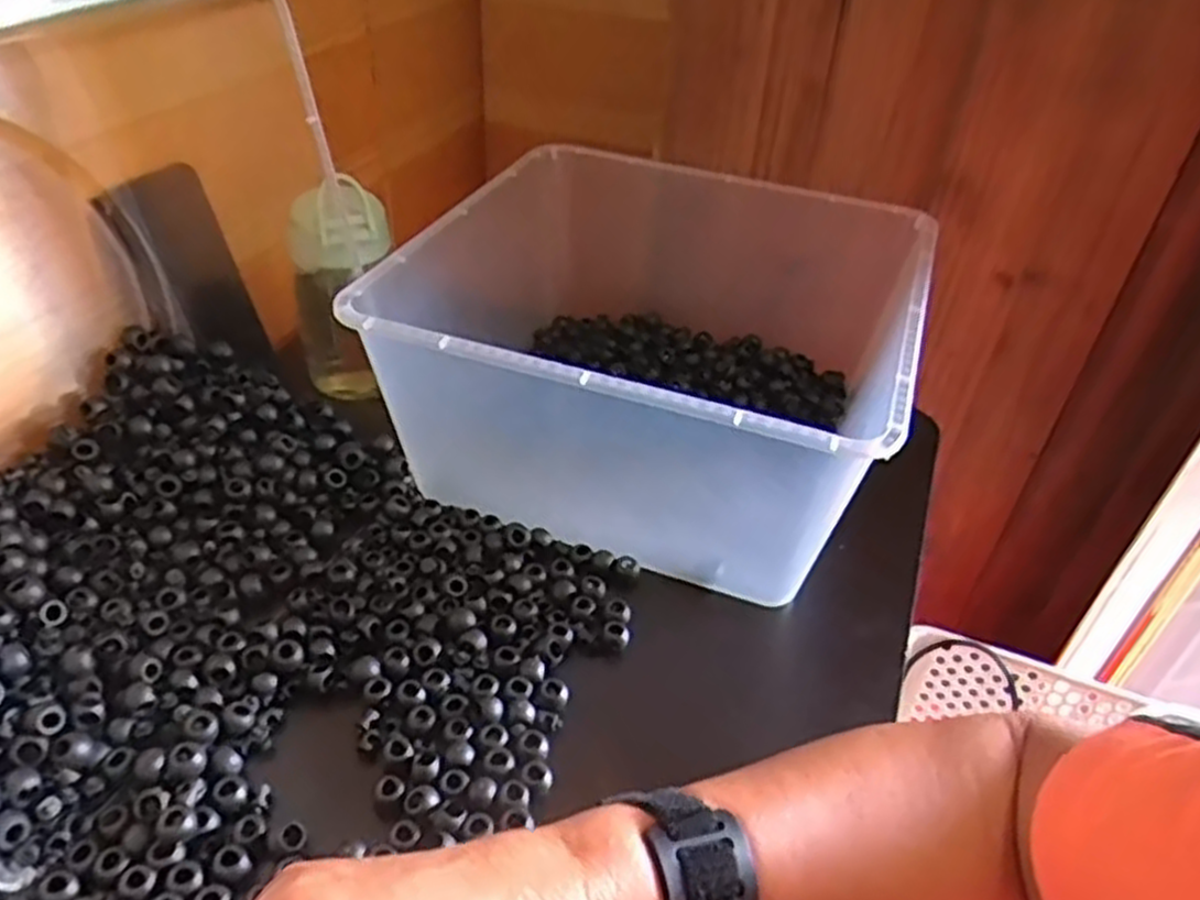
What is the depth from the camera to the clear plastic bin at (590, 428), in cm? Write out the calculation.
Opposite edges: (335, 307), (914, 413)
Real span across the line of sight ~ 39.9 cm
Span in pixels = sqrt((914 - 335)**2 + (413 - 307)**2) = 589 px
Focal length ~ 840 px
Distance from the camera = focal length * real span / span in pixels = 840 * 39.9 / 589 = 56.9 cm
